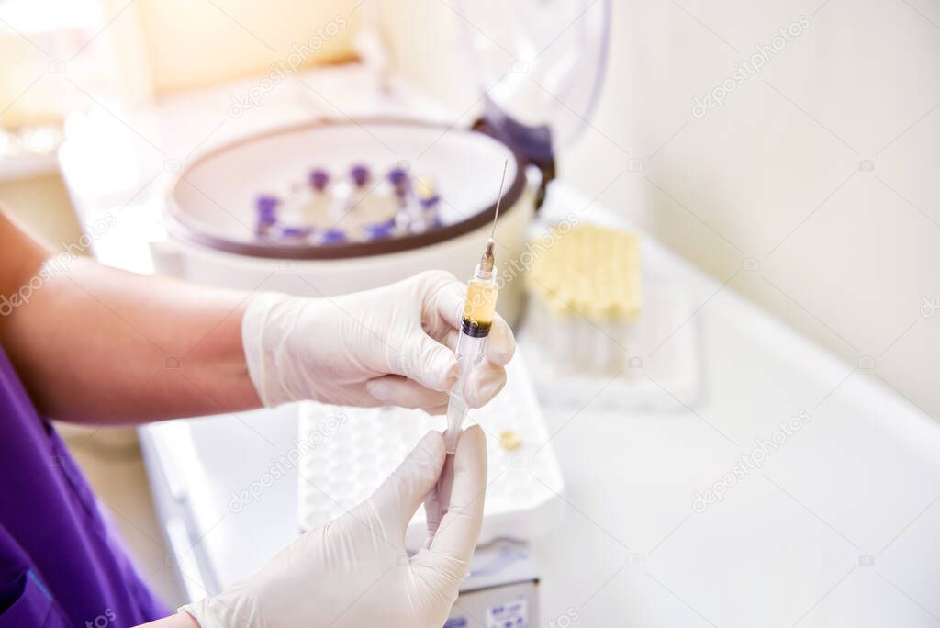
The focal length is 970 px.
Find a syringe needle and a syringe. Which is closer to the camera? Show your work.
Syringe needle: pixel (499, 199), depth: about 50.8 cm
Syringe: pixel (475, 329), depth: about 43.7 cm
Comparison: 43.7 < 50.8
Closer: syringe
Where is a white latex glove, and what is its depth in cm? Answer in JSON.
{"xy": [369, 346], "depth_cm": 48.4}
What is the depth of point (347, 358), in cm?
49.7
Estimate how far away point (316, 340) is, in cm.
50.2
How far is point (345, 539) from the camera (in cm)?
43.3
